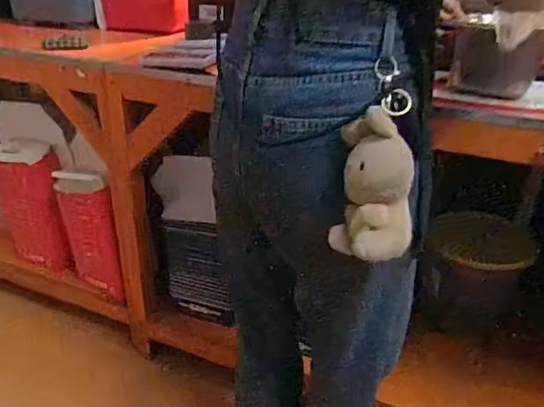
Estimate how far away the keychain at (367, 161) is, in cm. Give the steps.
Endpoints: (391, 57), (364, 262)
Real size ≈ 21.8 cm
Apparent size = √((391 - 364)² + (262 - 57)²) = 207 px
Focal length ≈ 510 px
Depth = focal length · real size / apparent size = 510 · 21.8 / 207 = 53.7 cm
